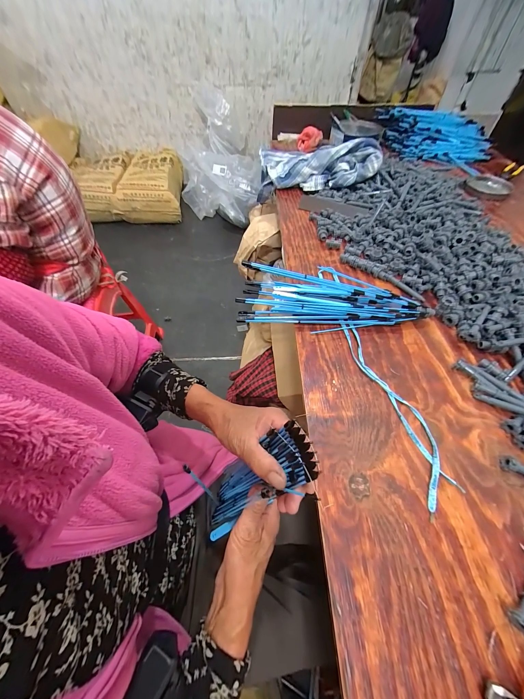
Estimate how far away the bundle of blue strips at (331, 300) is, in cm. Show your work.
Edge pixels: (236, 300), (427, 311)
Real size ≈ 36.1 cm
Apparent size = sqrt((427 - 236)^2 + (311 - 300)^2) = 191 px
Focal length ≈ 250 px
Depth = focal length * real size / apparent size = 250 * 36.1 / 191 = 47.3 cm
